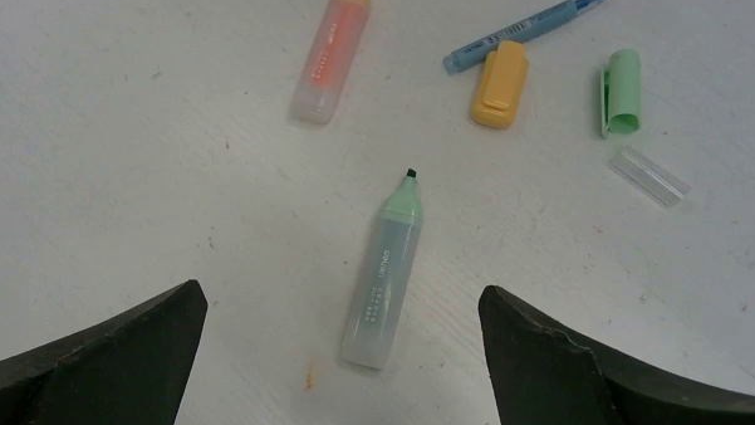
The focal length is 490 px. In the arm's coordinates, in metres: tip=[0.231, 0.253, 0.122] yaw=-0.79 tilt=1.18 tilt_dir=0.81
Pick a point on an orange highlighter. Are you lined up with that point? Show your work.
Orange highlighter: pixel (333, 47)
Where the gripper would land if lowered straight down: (362, 332)
Offset right in the picture ≈ -0.016 m
Offset up in the picture ≈ 0.157 m
Picture right, in the arm's axes = (cos(yaw), sin(yaw)) = (cos(-0.79), sin(-0.79)) = (0.704, -0.710)
Picture up, in the arm's axes = (-sin(yaw), cos(yaw)) = (0.710, 0.704)
Move = offset right × picture right + offset up × picture up = -0.016 × (0.704, -0.710) + 0.157 × (0.710, 0.704) = (0.100, 0.122) m
Goal = tip + move = (0.231, 0.253) + (0.100, 0.122) = (0.331, 0.375) m
Distance to move = √(0.100² + 0.122²) = 0.158 m
Lined up (within 0.02 m)? 0.158 ≥ 0.02, so no
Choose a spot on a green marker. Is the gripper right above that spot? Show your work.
Green marker: pixel (378, 301)
Where the gripper would land if lowered straight down: (362, 332)
Offset right in the picture ≈ 0.009 m
Offset up in the picture ≈ 0.015 m
Picture right, in the arm's axes = (cos(yaw), sin(yaw)) = (cos(-0.79), sin(-0.79)) = (0.704, -0.710)
Picture up, in the arm's axes = (-sin(yaw), cos(yaw)) = (0.710, 0.704)
Move = offset right × picture right + offset up × picture up = 0.009 × (0.704, -0.710) + 0.015 × (0.710, 0.704) = (0.017, 0.004) m
Goal = tip + move = (0.231, 0.253) + (0.017, 0.004) = (0.248, 0.257) m
Distance to move = √(0.017² + 0.004²) = 0.017 m
Lined up (within 0.02 m)? 0.017 < 0.02, so yes
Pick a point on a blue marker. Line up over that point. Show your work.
Blue marker: pixel (565, 11)
Where the gripper would land if lowered straight down: (362, 332)
Offset right in the picture ≈ 0.115 m
Offset up in the picture ≈ 0.179 m
Picture right, in the arm's axes = (cos(yaw), sin(yaw)) = (cos(-0.79), sin(-0.79)) = (0.704, -0.710)
Picture up, in the arm's axes = (-sin(yaw), cos(yaw)) = (0.710, 0.704)
Move = offset right × picture right + offset up × picture up = 0.115 × (0.704, -0.710) + 0.179 × (0.710, 0.704) = (0.208, 0.044) m
Goal = tip + move = (0.231, 0.253) + (0.208, 0.044) = (0.439, 0.297) m
Distance to move = √(0.208² + 0.044²) = 0.213 m
Already lined up (within 0.02 m)? 0.213 ≥ 0.02, so no
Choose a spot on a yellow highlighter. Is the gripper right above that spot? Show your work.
Yellow highlighter: pixel (495, 103)
Where the gripper would land if lowered straight down: (362, 332)
Offset right in the picture ≈ 0.071 m
Offset up in the picture ≈ 0.117 m
Picture right, in the arm's axes = (cos(yaw), sin(yaw)) = (cos(-0.79), sin(-0.79)) = (0.704, -0.710)
Picture up, in the arm's axes = (-sin(yaw), cos(yaw)) = (0.710, 0.704)
Move = offset right × picture right + offset up × picture up = 0.071 × (0.704, -0.710) + 0.117 × (0.710, 0.704) = (0.133, 0.032) m
Goal = tip + move = (0.231, 0.253) + (0.133, 0.032) = (0.364, 0.285) m
Distance to move = √(0.133² + 0.032²) = 0.137 m
Lined up (within 0.02 m)? 0.137 ≥ 0.02, so no
